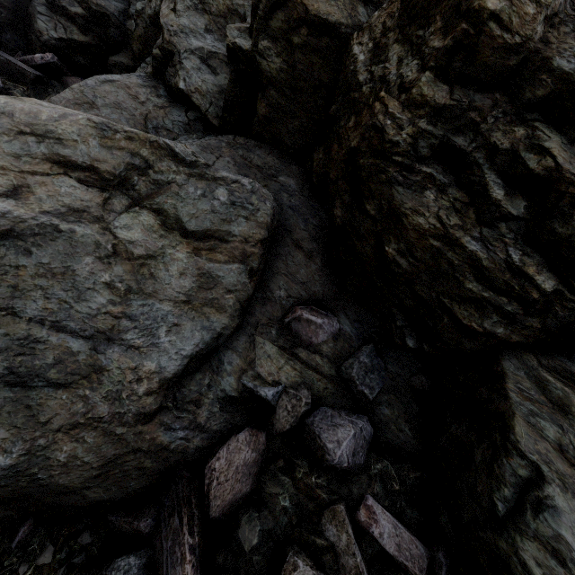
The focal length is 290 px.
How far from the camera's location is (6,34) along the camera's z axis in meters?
8.07

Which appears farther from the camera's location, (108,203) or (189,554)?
(108,203)

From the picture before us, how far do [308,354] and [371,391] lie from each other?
32.6 inches

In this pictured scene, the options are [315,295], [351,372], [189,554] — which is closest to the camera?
[189,554]

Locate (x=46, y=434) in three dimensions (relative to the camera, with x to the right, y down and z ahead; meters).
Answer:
(-2.09, 1.27, 2.49)

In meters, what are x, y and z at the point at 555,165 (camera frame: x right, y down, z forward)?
(2.18, -0.99, 2.34)

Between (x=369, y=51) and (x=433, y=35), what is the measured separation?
3.31ft

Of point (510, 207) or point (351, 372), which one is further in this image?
point (351, 372)

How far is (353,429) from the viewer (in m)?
2.98

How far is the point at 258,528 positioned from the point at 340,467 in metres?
0.93

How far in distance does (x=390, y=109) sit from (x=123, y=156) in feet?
8.53

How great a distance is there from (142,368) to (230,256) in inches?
58.2

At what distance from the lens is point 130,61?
8.22m

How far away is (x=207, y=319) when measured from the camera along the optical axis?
10.4 ft

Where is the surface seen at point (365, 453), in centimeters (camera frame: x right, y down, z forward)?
(83, 177, 307)

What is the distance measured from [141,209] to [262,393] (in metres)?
2.30

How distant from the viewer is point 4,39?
8070mm

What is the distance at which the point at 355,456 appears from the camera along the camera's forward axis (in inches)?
116

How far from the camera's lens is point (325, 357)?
3.48m

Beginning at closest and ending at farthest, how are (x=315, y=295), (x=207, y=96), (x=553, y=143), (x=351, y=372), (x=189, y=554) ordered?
1. (x=189, y=554)
2. (x=553, y=143)
3. (x=351, y=372)
4. (x=315, y=295)
5. (x=207, y=96)

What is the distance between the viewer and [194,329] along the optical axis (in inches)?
121

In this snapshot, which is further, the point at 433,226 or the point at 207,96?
the point at 207,96

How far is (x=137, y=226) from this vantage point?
9.24 ft
